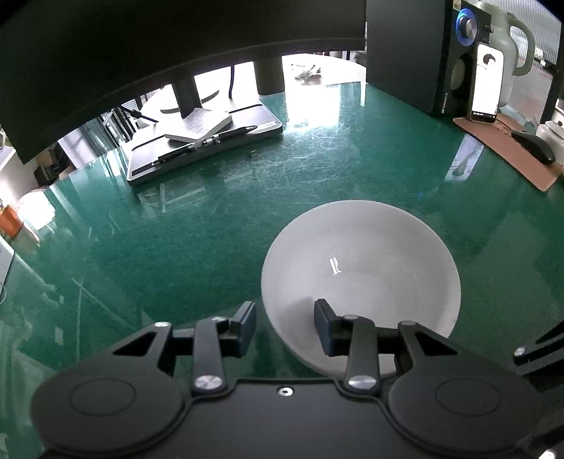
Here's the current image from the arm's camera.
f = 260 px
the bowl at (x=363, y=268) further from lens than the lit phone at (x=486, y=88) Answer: no
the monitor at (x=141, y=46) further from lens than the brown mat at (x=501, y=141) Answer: no
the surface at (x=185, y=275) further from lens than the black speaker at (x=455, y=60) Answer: no
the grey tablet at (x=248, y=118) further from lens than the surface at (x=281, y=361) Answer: yes
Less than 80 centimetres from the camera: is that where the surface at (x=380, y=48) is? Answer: yes
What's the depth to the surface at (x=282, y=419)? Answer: approximately 1.9 inches
